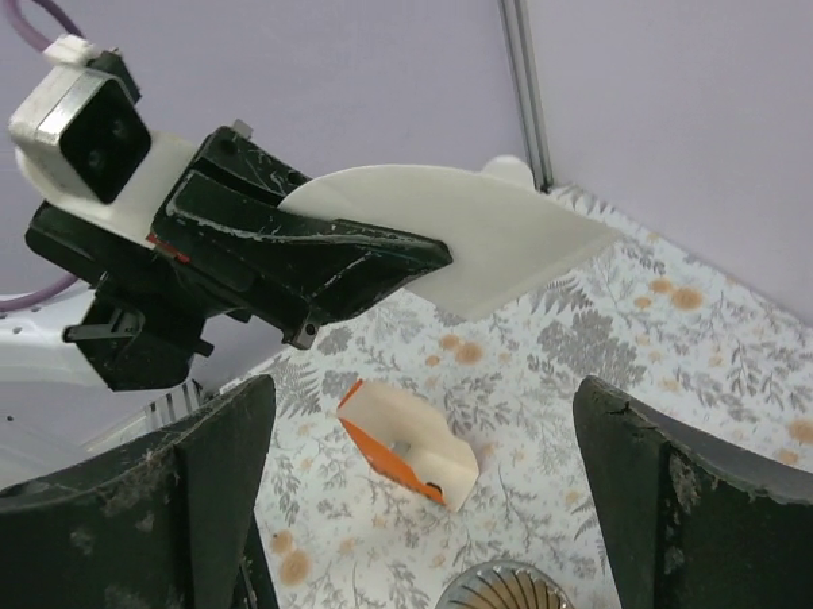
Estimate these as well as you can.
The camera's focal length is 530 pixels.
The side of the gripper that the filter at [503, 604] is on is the right.
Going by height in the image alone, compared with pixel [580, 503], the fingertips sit higher.
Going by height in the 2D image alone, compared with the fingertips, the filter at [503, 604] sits lower.
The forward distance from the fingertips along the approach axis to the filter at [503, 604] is 11 mm.
